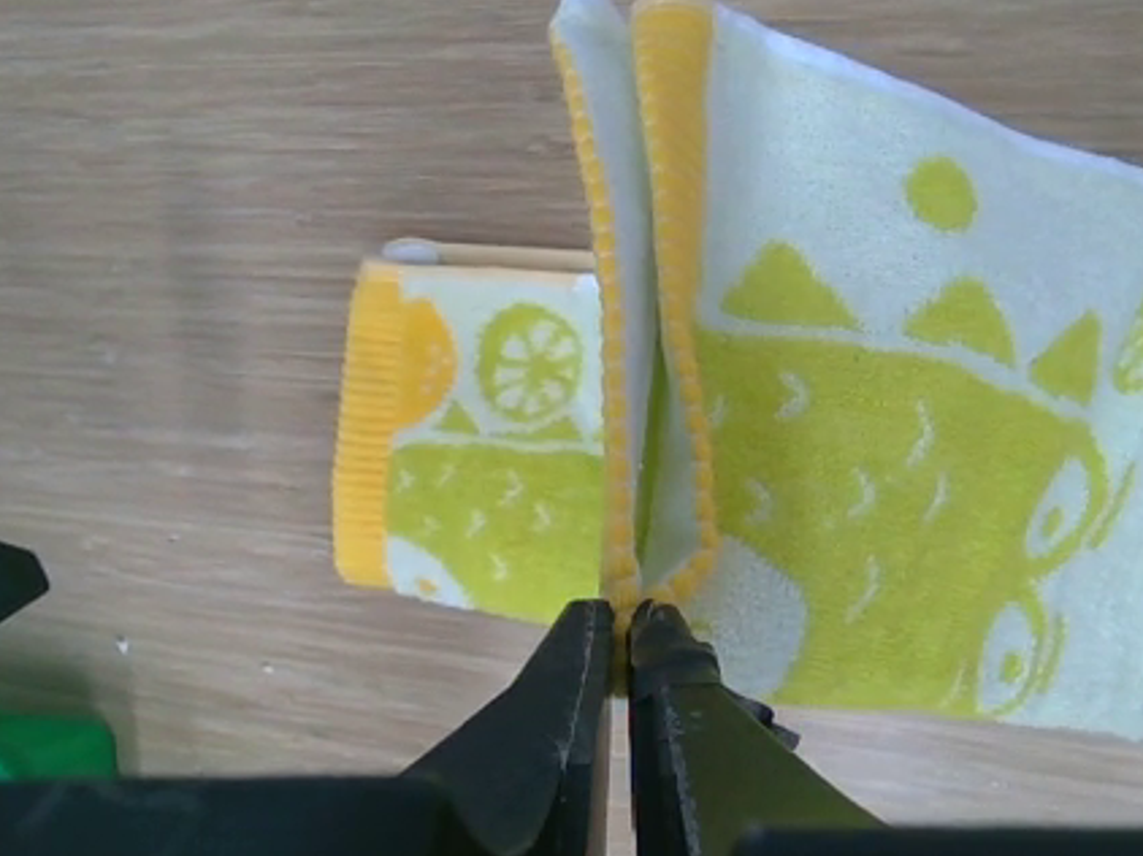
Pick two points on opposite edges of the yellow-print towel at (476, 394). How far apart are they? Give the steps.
True span ≈ 11.5 cm
Edge pixels: (461, 605), (486, 254)
Span in pixels = √((486 − 461)² + (605 − 254)²) = 352 px
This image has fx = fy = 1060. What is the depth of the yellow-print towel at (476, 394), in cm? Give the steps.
Distance from the camera = focal length × true span / span in pixels = 1060 × 11.5 / 352 = 34.6 cm
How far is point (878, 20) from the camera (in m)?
0.302
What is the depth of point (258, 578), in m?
0.391
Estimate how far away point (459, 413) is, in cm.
34.1
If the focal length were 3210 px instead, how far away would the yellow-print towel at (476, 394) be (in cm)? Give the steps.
Distance from the camera = focal length × true span / span in pixels = 3210 × 11.5 / 352 = 104.9 cm
